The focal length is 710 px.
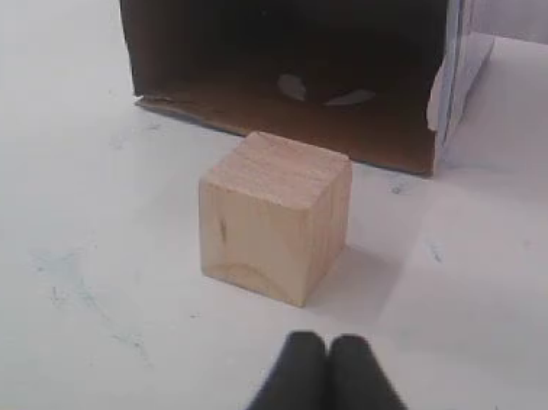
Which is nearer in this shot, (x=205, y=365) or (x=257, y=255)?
(x=205, y=365)

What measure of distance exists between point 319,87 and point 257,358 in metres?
0.288

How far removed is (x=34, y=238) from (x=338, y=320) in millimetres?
177

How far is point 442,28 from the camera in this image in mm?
406

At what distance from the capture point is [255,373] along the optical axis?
32.9 centimetres

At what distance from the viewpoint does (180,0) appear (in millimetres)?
546

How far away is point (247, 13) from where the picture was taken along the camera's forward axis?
0.621 metres

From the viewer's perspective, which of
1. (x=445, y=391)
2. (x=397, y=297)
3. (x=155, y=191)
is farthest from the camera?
(x=155, y=191)

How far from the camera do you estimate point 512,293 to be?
37.3 cm

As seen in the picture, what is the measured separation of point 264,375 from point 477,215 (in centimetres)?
18.1

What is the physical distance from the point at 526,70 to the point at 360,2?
0.159 meters

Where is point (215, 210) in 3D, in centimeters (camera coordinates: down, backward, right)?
(0.3, -35.6, -2.9)

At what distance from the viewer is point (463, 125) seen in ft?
1.728

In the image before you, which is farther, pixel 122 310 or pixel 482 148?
pixel 482 148

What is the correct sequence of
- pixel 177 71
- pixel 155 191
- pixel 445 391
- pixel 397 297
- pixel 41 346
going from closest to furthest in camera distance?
pixel 445 391 < pixel 41 346 < pixel 397 297 < pixel 155 191 < pixel 177 71

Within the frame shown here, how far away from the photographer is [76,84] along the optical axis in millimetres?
570

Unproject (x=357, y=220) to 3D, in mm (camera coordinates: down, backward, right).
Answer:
(10, -425, 50)

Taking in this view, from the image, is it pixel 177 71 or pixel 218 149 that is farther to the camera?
pixel 177 71

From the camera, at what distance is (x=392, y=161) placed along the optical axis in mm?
474

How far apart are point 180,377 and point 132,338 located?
0.115 ft

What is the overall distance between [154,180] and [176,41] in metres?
0.148

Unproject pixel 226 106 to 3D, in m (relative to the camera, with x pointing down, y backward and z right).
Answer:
(-0.073, -0.535, -0.035)

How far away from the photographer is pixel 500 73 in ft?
1.997
